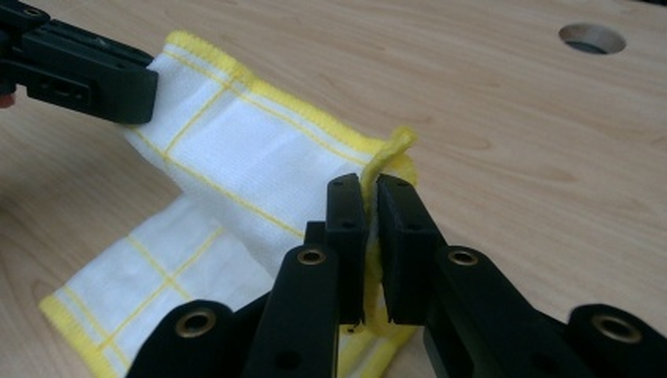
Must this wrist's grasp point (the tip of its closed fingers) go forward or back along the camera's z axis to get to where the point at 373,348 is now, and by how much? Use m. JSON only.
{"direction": "forward", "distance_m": 0.023}

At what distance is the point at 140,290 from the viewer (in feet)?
0.558

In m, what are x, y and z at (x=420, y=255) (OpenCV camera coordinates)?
(0.019, 0.014, 0.074)

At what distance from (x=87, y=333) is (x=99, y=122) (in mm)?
163

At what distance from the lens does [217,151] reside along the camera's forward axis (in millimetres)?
112

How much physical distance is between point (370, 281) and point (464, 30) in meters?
0.292

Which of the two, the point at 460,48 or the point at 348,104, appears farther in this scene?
the point at 460,48

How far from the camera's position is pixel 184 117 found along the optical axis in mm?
120

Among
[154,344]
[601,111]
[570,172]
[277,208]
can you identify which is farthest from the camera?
[601,111]

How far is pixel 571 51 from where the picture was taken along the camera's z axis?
10.92 inches

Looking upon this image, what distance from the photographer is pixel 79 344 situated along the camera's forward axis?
15.6 centimetres

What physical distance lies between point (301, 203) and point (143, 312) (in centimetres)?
11.9

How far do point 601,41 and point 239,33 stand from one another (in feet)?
1.063

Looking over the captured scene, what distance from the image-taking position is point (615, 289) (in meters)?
0.161

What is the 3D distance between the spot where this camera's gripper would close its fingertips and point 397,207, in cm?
3.1

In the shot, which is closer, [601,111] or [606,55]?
[601,111]

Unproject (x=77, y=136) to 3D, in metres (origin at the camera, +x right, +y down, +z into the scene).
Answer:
(-0.186, -0.038, 0.247)

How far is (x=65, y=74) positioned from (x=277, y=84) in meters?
0.165

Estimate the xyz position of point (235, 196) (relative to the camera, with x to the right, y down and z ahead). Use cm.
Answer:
(-2.9, 0.2, 10.1)

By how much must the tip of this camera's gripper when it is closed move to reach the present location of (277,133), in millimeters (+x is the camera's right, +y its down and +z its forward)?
(-27, -25, 0)

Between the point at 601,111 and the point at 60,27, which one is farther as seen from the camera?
the point at 601,111

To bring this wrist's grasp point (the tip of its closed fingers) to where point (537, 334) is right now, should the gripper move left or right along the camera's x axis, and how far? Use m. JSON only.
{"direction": "right", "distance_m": 0.022}

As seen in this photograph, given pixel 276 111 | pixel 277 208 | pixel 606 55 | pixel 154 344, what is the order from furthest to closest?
1. pixel 606 55
2. pixel 276 111
3. pixel 277 208
4. pixel 154 344

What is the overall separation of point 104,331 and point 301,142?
0.447 ft

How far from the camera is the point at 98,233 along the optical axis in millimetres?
195

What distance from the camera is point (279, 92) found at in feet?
0.415

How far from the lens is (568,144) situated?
217 millimetres
